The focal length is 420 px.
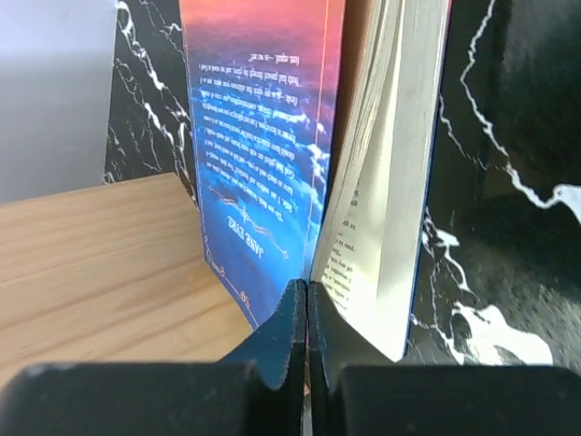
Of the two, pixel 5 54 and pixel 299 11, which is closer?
pixel 299 11

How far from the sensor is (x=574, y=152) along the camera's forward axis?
0.119 m

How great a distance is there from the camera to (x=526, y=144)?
0.129m

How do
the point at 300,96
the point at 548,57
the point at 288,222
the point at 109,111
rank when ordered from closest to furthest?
the point at 548,57, the point at 300,96, the point at 288,222, the point at 109,111

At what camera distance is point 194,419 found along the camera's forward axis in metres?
0.031

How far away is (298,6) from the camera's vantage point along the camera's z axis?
0.135 metres

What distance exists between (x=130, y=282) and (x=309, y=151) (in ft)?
0.586

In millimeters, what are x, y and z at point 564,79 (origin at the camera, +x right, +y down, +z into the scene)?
(78, -40, 117)

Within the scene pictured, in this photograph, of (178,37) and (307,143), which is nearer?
(307,143)

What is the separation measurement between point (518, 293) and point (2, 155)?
47.3 cm

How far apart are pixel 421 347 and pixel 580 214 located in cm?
9.0

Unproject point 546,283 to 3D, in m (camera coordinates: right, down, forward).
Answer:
(0.085, 0.022, 0.134)

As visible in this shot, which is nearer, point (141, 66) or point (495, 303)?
point (495, 303)

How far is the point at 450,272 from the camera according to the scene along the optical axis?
163mm

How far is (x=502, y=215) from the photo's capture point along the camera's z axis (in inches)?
5.53

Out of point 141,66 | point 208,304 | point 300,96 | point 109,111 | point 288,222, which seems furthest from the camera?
point 109,111

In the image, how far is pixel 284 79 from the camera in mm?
149

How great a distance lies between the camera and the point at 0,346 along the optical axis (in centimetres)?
22.4

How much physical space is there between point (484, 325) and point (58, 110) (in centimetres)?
42.0

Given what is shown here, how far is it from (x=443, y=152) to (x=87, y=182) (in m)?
0.476

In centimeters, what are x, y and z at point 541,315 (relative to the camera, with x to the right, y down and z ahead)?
(8.6, 3.3, 13.7)

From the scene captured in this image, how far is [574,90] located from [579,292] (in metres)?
0.061

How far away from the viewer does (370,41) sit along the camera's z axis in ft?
0.412
